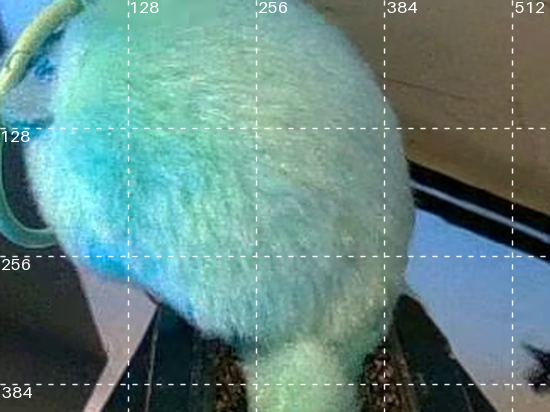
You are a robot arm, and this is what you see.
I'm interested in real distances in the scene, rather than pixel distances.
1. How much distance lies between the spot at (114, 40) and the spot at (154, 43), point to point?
Around 5 mm, point to point.
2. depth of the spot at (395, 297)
The spot at (395, 297) sits about 78 mm away.
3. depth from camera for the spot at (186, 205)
Looks like 71 mm.
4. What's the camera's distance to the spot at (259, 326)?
Close to 72 mm.
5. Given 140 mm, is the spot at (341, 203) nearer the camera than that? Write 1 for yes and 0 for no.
1
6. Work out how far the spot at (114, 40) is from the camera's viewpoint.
Estimated at 78 mm.
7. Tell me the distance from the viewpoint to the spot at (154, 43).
Approximately 76 mm.
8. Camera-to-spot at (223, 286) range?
Depth: 71 mm.
